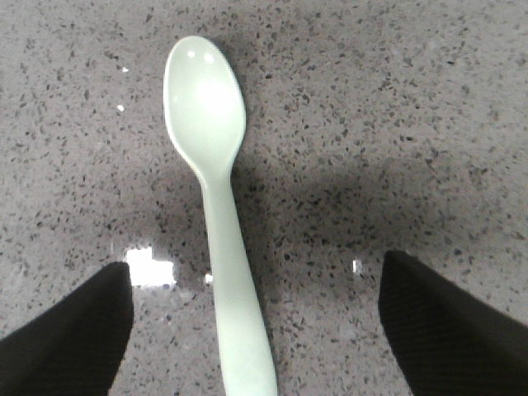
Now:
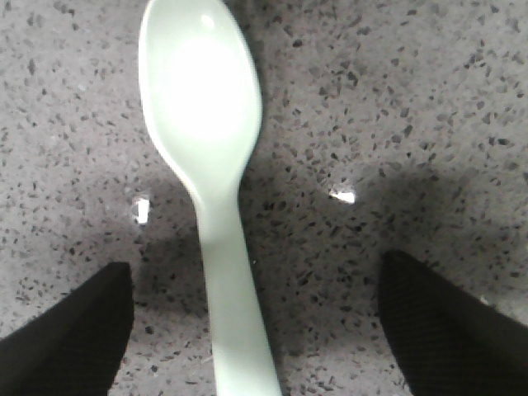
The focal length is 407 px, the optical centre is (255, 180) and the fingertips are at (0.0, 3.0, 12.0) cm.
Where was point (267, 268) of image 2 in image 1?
[252, 235]
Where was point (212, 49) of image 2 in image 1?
[212, 79]
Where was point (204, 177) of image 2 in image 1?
[207, 165]
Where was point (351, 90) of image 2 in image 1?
[305, 106]
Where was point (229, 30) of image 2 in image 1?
[223, 67]
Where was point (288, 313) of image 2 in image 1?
[269, 268]
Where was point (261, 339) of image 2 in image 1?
[251, 291]
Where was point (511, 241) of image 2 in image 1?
[422, 208]
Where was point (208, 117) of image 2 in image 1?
[209, 123]
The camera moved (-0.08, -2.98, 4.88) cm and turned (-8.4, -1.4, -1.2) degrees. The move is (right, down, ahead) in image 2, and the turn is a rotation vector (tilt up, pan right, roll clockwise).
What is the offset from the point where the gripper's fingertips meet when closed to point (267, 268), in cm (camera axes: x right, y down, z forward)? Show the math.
Match in image 1: (252, 235)
Lens distortion: small
Corrected for the turn = (252, 235) rotated by (8.4, 1.4, 1.2) degrees = (261, 175)
Parallax in y = 175 − 268 = -93 px
Pixels from centre = 175 − 180 = -5 px
Depth = (focal length × move down − pixels from centre × move ahead) ÷ parallax = (407 × (-2.98) − (-5) × 4.88) ÷ (-93) = (-1212.86 − (-24.4)) ÷ (-93) = -1188.46 ÷ (-93) = 12.8 cm
Right of the camera = (x − centre x) × depth ÷ focal length = (267 − 255) × 12.8 ÷ 407 = 0.4 cm
Down from the camera = (y − centre y) × depth ÷ focal length = (268 − 180) × 12.8 ÷ 407 = 2.8 cm
From the fingertips = (right, down, depth) − fingertips = (0.4, 2.8, 12.8) − (0.0, 3.0, 12.0) = (0.4, -0.2, 0.8) cm
Would the fingertips close on that exact spot? maybe
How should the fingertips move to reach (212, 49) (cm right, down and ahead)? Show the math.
Match in image 1: (212, 79)
Lens distortion: small
Corrected for the turn = (212, 79) rotated by (8.4, 1.4, 1.2) degrees = (223, 12)
Parallax in y = 12 − 49 = -37 px
Pixels from centre = 12 − 180 = -168 px
Depth = (focal length × move down − pixels from centre × move ahead) ÷ parallax = (407 × (-2.98) − (-168) × 4.88) ÷ (-37) = (-1212.86 − (-819.84)) ÷ (-37) = -393.02 ÷ (-37) = 10.6 cm
Right of the camera = (x − centre x) × depth ÷ focal length = (212 − 255) × 10.6 ÷ 407 = -1.1 cm
Down from the camera = (y − centre y) × depth ÷ focal length = (49 − 180) × 10.6 ÷ 407 = -3.4 cm
From the fingertips = (right, down, depth) − fingertips = (-1.1, -3.4, 10.6) − (0.0, 3.0, 12.0) = (-1.1, -6.4, -1.4) cm
Would the fingertips close on that exact spot? no
